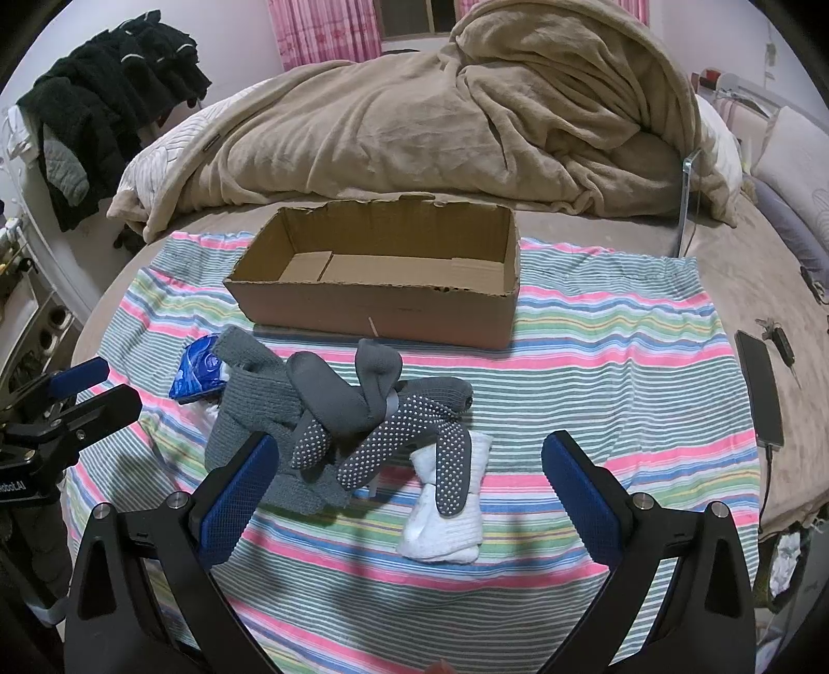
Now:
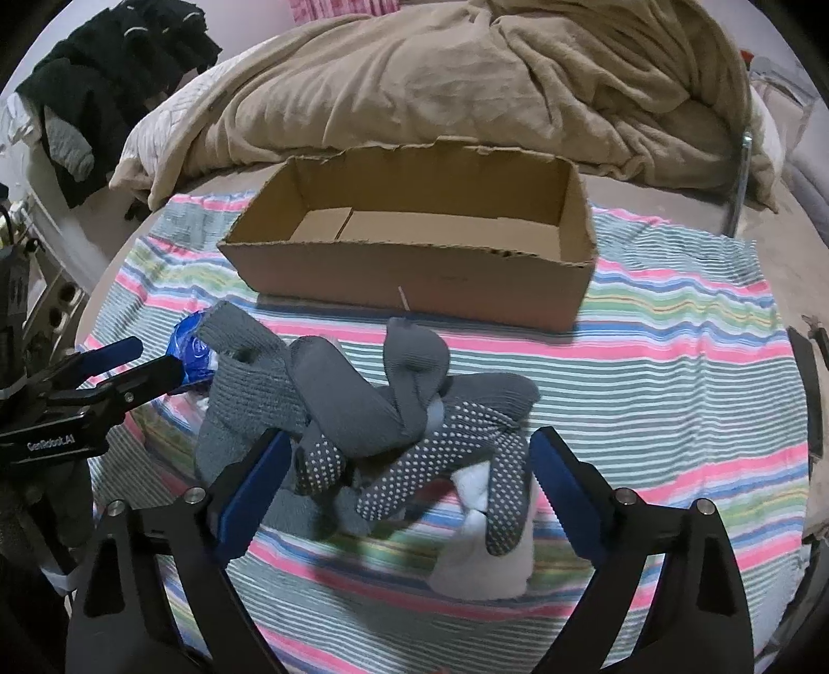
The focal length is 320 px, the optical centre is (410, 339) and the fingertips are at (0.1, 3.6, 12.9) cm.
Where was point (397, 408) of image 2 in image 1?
[365, 399]
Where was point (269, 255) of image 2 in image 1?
[266, 291]
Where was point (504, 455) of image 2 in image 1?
[447, 437]
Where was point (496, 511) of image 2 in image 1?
[442, 479]
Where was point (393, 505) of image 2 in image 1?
[364, 474]
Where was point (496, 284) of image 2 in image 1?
[442, 312]
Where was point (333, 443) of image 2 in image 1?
[321, 424]
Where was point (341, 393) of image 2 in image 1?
[326, 389]
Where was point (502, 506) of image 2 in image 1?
[448, 479]
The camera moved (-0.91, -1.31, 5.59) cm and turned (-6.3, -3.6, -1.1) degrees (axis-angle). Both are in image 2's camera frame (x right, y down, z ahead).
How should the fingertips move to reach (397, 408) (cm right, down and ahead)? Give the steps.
Same point in image 1: (365, 399)
Lens distortion: small
Corrected for the turn = (365, 399) rotated by (6.3, 3.6, 1.1) degrees = (385, 362)
Shift in y = 362 - 408 = -46 px
Pixels from centre = 362 - 339 = 23 px
Depth = (focal length × move down - pixels from centre × move ahead) / shift = (320 × (-1.31) - 23 × 5.59) / (-46) = (-419.2 - 128.57) / (-46) = -547.77 / (-46) = 11.9 cm
Right of the camera = (x - centre x) × depth / focal length = (397 - 410) × 11.9 / 320 = -0.5 cm
Down from the camera = (y - centre y) × depth / focal length = (408 - 339) × 11.9 / 320 = 2.6 cm
Offset = (right, down, depth) - fingertips = (-0.5, 2.6, 11.9) - (0.1, 3.6, 12.9) = (-0.6, -1.0, -1.0) cm
Between the fingers? maybe
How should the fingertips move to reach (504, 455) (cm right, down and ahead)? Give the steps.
Same point in image 1: (447, 437)
Lens distortion: too large to triangulate
Estimated depth ≈ 13.1 cm
Right of the camera ≈ 4.2 cm
Down from the camera ≈ 5.2 cm
Offset = (right, down, depth) - fingertips = (4.2, 5.2, 13.1) - (0.1, 3.6, 12.9) = (4.1, 1.6, 0.2) cm
Between the fingers? maybe
